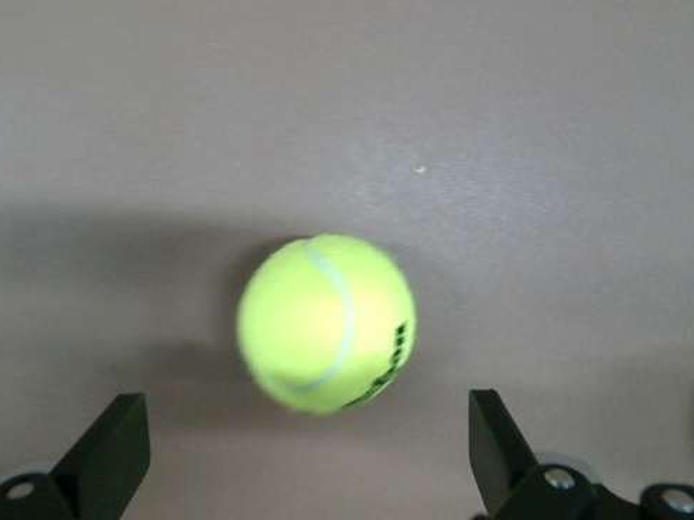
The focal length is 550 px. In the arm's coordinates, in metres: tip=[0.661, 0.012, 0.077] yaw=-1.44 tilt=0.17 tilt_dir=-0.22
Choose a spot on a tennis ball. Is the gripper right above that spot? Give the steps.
Tennis ball: at (328, 305)
Spot straight below the gripper: (309, 379)
Offset right in the picture: about 0.006 m
Offset up in the picture: about 0.025 m
Picture right, in the arm's axes = (cos(yaw), sin(yaw)) = (cos(-1.44), sin(-1.44)) = (0.130, -0.991)
Picture up, in the arm's axes = (-sin(yaw), cos(yaw)) = (0.991, 0.130)
Move = offset right * picture right + offset up * picture up = 0.006 * (0.130, -0.991) + 0.025 * (0.991, 0.130) = (0.026, -0.003) m
Target = tip + move = (0.661, 0.012) + (0.026, -0.003) = (0.687, 0.009) m
Length of the move = sqrt(0.026^2 + (-0.003)^2) = 0.026 m
Lined up (within 0.02 m)? 0.026 >= 0.02, so no
